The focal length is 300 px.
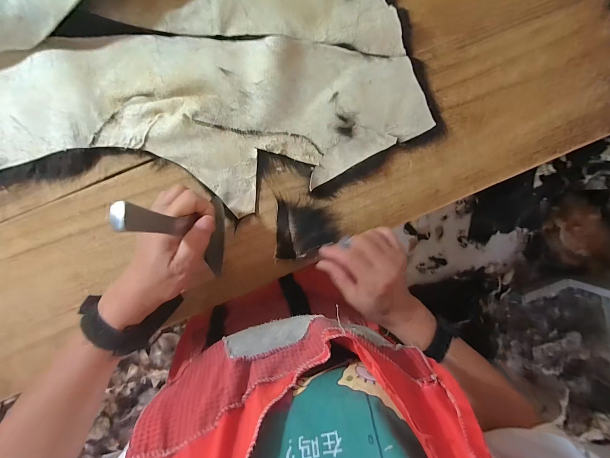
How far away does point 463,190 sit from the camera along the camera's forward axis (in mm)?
424

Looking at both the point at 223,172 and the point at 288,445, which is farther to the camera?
the point at 223,172

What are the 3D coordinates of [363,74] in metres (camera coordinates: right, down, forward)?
(0.076, -0.200, 0.382)

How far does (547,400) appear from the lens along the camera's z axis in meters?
1.163

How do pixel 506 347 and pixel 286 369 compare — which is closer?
pixel 286 369

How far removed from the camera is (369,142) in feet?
1.288

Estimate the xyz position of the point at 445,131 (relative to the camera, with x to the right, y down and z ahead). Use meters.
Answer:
(0.194, -0.135, 0.408)

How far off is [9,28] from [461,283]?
1.677m

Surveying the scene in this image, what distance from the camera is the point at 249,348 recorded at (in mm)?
295

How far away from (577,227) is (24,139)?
196.2cm

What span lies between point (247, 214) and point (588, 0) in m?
0.567

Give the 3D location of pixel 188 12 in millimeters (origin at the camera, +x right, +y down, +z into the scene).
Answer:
(-140, -261, 356)

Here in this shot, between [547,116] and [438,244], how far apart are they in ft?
3.668

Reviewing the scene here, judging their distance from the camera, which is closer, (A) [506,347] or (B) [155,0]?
(B) [155,0]

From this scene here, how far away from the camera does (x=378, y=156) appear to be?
15.62 inches

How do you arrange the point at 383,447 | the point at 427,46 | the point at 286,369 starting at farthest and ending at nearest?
the point at 427,46 → the point at 286,369 → the point at 383,447

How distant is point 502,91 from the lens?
417 mm

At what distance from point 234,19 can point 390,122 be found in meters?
0.234

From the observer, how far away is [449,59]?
0.404 meters

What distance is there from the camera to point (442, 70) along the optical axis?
1.330ft

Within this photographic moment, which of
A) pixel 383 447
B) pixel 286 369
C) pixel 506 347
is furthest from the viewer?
pixel 506 347

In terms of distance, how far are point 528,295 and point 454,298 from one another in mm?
415

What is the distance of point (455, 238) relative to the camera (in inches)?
58.40
